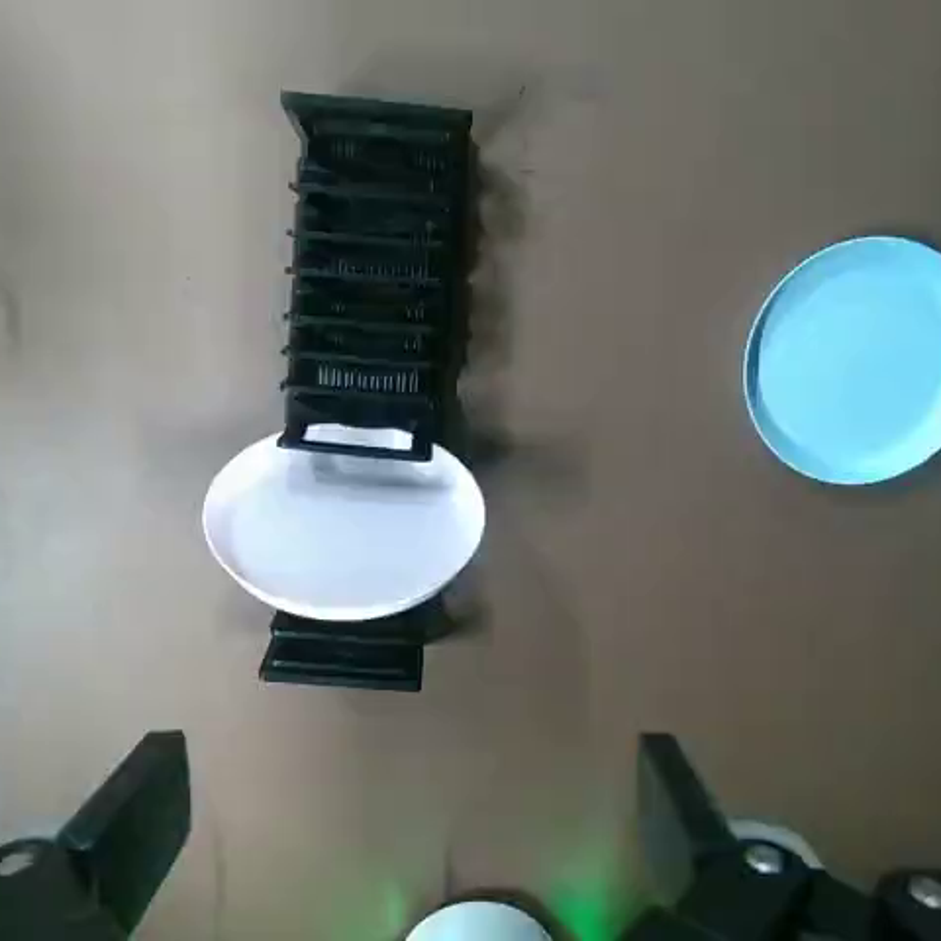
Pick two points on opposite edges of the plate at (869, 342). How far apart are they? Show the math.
Physical size ≈ 18.6 cm
Opposite edges: (866, 238), (866, 483)
Size in the image = 483 − 238 = 245 px
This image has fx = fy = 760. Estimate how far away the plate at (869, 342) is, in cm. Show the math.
Distance = focal length × physical size / size in the image = 760 × 18.6 / 245 = 57.7 cm
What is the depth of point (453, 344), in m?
0.573
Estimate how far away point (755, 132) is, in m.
0.544
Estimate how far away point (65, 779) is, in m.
0.654
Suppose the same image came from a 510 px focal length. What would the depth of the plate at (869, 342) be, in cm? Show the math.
Distance = focal length × physical size / size in the image = 510 × 18.6 / 245 = 38.7 cm
